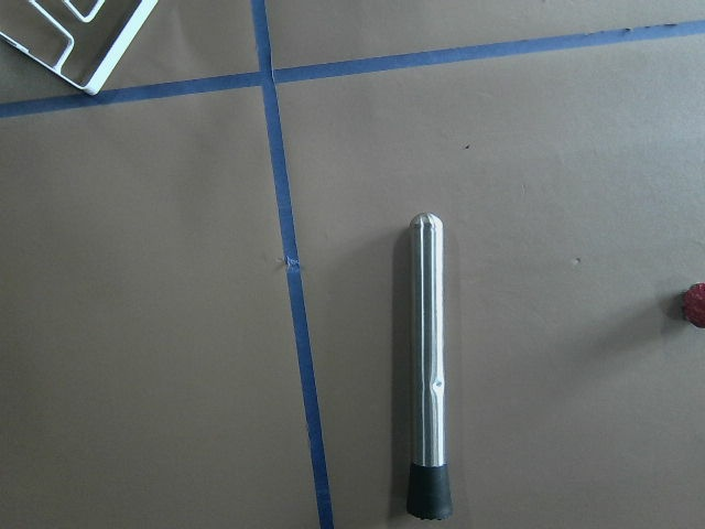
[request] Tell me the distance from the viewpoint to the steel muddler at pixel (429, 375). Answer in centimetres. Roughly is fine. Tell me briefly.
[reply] 36 centimetres.
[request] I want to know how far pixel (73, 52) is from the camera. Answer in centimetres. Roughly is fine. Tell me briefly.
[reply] Close to 36 centimetres.
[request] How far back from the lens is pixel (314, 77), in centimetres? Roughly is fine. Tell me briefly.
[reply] The camera is 37 centimetres from pixel (314, 77).
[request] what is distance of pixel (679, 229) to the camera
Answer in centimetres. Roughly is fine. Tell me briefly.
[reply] It's 38 centimetres away.
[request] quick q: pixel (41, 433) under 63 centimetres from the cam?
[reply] Yes.
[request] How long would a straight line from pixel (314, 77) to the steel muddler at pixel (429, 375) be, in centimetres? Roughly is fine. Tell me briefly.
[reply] 23 centimetres
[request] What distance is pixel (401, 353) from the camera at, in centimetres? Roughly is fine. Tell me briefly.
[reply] Somewhere near 37 centimetres.
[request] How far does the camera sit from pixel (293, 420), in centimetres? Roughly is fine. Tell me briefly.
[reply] Somewhere near 37 centimetres.
